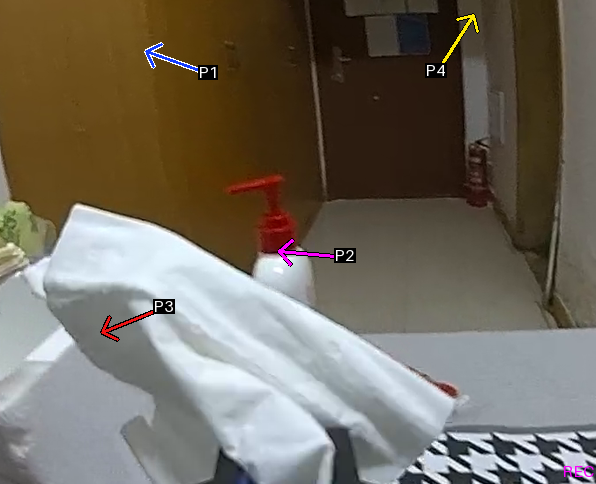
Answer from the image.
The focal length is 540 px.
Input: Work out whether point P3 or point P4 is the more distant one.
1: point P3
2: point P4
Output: 2
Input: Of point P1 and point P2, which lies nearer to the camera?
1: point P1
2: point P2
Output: 2
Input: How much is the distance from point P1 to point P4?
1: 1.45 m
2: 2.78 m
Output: 2
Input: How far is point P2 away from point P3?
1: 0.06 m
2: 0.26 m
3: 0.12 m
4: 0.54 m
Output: 2
